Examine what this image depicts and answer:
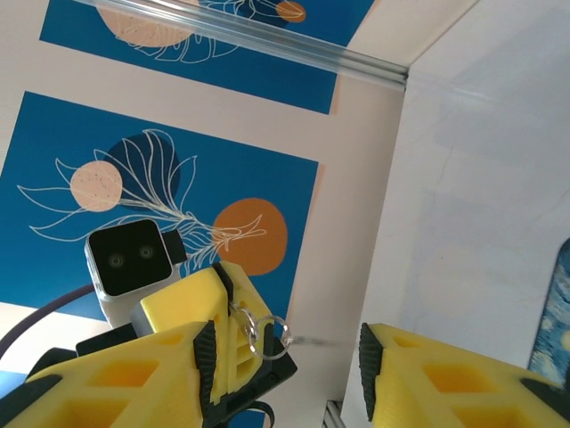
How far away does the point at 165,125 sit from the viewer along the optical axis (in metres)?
0.722

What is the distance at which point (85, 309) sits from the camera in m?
0.681

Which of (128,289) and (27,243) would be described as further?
(27,243)

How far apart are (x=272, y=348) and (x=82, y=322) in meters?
0.656

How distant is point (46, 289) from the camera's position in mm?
674

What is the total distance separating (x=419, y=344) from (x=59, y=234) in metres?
0.767

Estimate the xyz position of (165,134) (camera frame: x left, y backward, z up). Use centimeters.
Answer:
(24.2, -72.1, 16.2)

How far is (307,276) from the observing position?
29.12 inches

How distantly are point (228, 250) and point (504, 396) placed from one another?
0.683m

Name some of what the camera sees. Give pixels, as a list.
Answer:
- key (283, 340)

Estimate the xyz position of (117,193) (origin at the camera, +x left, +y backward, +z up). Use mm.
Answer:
(333, -702, 40)

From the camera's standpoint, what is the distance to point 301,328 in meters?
0.732

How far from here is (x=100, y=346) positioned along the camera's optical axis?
0.175 meters

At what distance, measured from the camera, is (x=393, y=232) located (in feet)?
2.011

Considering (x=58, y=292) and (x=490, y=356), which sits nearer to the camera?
(x=490, y=356)

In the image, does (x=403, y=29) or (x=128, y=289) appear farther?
(x=403, y=29)

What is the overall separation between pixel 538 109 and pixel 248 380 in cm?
37.7

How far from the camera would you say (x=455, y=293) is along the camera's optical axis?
0.409 metres
